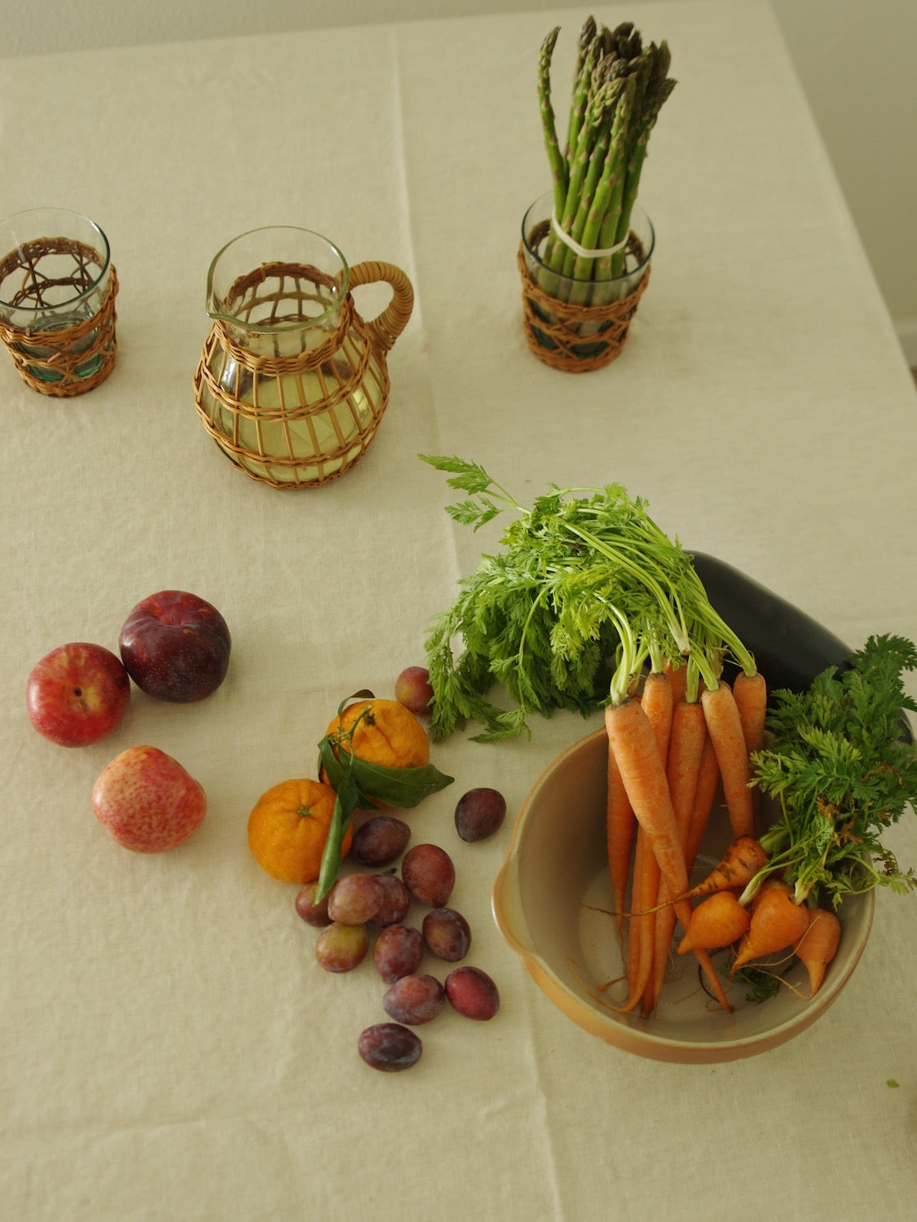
> Can you estimate how wide the bundle of asparagus located at 601,144 actually is (cm)? Round it. Write numbers in words.
seven centimetres
> Distance of the bundle of asparagus located at 601,144 from the lens (cm)? Round it. Write numbers in words.
one hundred nine centimetres
> What depth would a depth sensor at the camera report for the dark purple eggplant located at 770,627 (cm)? Round it. Write numbers in words.
one hundred four centimetres
